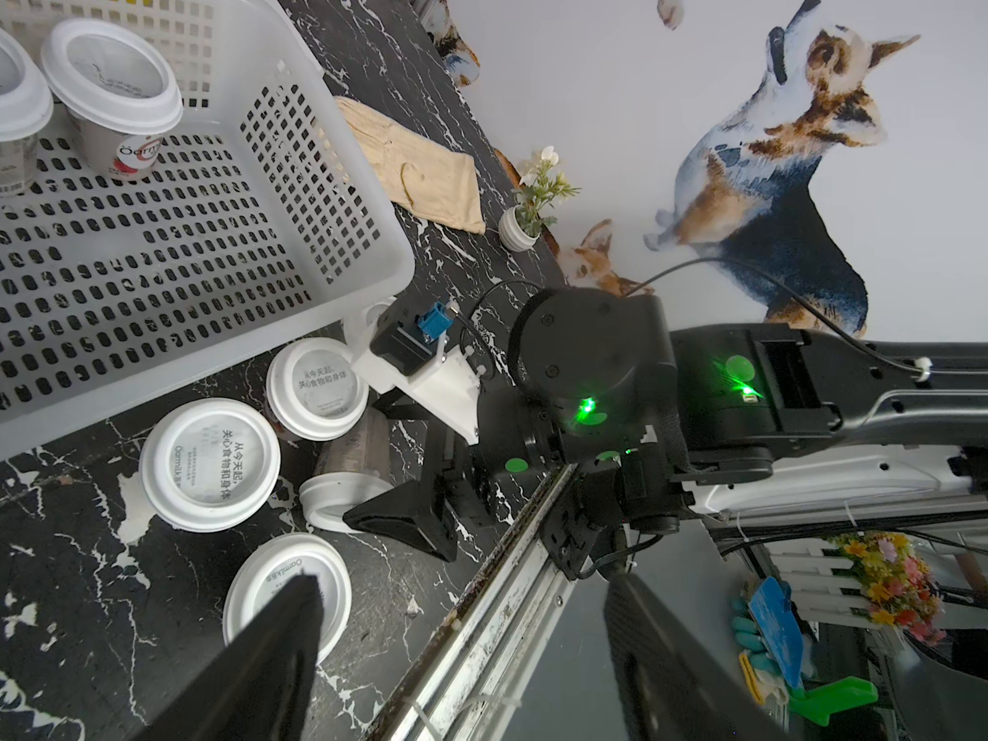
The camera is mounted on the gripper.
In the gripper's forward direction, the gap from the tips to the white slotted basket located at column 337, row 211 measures 32 centimeters.
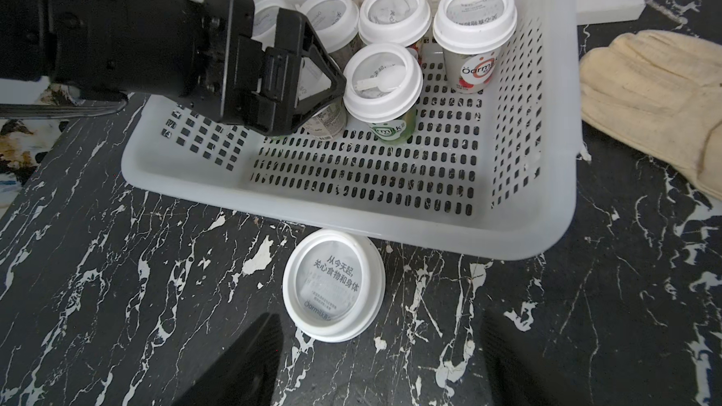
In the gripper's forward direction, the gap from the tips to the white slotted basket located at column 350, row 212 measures 8 centimeters.
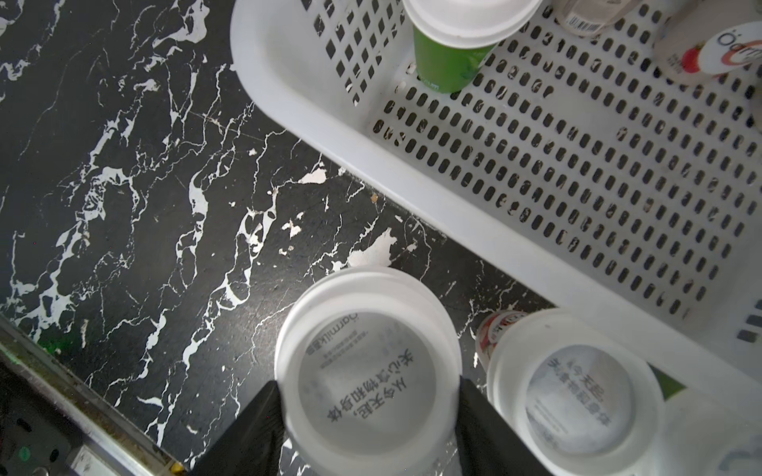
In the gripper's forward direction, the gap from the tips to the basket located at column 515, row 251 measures 2 centimeters.
